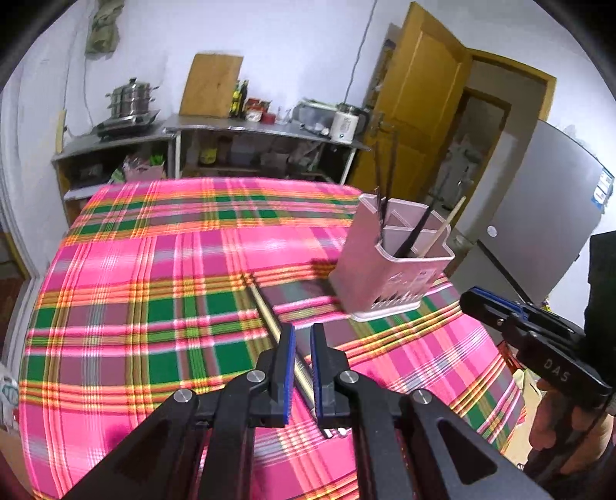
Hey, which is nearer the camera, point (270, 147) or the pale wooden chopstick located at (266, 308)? The pale wooden chopstick located at (266, 308)
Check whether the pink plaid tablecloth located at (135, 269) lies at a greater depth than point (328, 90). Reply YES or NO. NO
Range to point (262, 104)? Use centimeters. 126.3 cm
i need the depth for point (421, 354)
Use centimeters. 29.6 cm
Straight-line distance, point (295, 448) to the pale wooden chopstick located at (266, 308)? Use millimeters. 173 mm
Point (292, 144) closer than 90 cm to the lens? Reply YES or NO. NO
